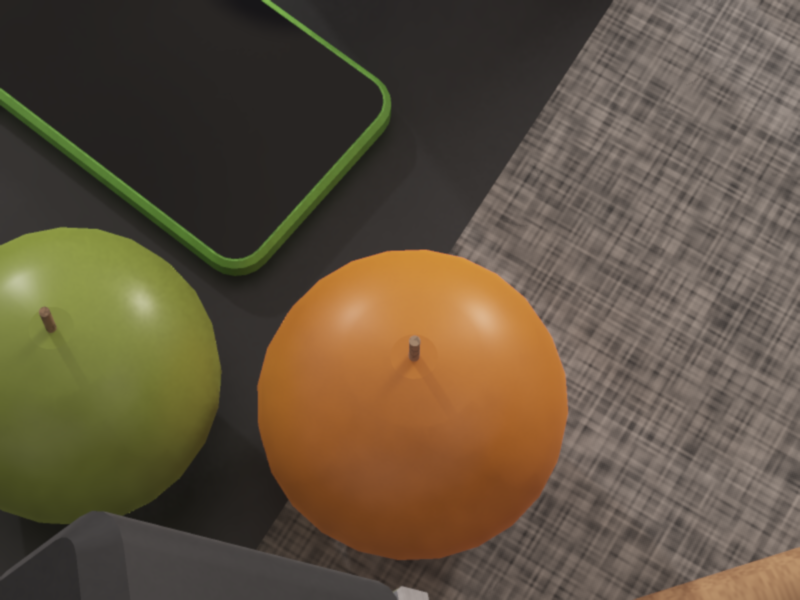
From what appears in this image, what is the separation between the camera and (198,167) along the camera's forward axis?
54.6 cm

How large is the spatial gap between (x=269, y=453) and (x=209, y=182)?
0.307 feet

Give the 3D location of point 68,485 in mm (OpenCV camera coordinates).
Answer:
(-76, 43, 472)

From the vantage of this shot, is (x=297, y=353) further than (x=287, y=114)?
No

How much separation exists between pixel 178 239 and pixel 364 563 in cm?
10.0

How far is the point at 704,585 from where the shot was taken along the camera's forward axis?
1.612 feet

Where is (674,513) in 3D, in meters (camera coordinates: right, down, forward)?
(0.070, 0.054, 0.520)

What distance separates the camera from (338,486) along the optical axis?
1.528 feet

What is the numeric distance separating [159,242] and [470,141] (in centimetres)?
8.9

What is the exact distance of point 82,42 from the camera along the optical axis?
55.9cm

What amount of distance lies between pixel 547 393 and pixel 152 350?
92 millimetres

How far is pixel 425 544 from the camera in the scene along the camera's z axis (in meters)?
0.474

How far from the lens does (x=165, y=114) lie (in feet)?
1.810

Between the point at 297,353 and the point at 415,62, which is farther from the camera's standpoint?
the point at 415,62

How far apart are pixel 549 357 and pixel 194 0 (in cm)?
15.8

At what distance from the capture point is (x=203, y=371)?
48.4 cm

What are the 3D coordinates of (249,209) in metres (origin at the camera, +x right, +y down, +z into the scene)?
(-0.040, -0.024, 0.542)

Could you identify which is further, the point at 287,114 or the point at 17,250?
the point at 287,114

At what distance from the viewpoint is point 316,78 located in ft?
1.824

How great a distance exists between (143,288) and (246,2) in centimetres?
11.9

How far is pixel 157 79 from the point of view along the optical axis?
1.823ft
